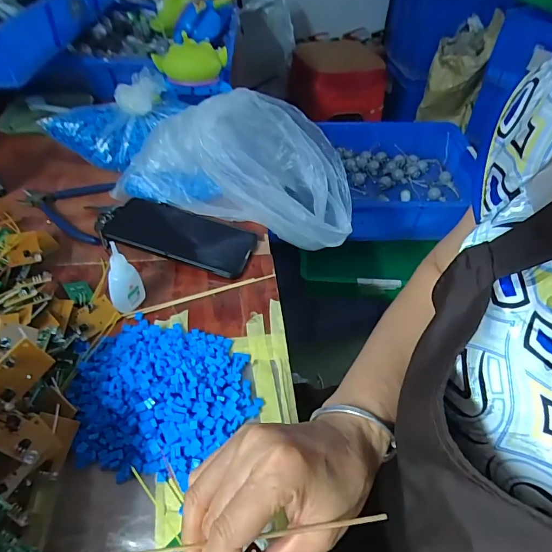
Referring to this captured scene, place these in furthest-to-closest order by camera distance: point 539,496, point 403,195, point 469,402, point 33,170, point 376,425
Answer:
point 403,195
point 33,170
point 376,425
point 469,402
point 539,496

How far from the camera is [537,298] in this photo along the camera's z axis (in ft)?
0.653

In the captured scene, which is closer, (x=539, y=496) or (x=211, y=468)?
(x=539, y=496)

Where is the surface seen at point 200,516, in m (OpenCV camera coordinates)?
(-0.041, 0.131, 0.214)

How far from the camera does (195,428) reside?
1.057 ft

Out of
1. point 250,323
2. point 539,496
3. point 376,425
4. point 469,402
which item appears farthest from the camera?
point 250,323

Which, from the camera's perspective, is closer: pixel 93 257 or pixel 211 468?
pixel 211 468

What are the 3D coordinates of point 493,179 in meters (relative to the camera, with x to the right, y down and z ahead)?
(0.143, -0.063, 0.258)

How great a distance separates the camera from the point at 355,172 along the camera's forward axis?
1219 mm

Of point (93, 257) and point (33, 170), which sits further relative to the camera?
point (33, 170)

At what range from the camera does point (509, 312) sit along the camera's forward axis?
0.701 feet

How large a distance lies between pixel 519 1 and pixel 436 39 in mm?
637

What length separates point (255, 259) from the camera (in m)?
0.479

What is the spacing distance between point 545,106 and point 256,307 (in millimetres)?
298

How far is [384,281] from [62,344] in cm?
71.0

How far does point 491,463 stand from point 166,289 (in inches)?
13.82

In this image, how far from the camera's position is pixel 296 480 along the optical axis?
196 mm

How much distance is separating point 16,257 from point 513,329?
1.548ft

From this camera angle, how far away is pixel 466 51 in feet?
6.218

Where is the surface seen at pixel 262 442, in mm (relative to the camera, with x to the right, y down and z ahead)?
(-7, 89, 211)

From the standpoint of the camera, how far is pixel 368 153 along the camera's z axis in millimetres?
1269

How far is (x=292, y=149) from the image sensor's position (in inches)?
21.82

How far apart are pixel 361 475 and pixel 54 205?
0.536 m
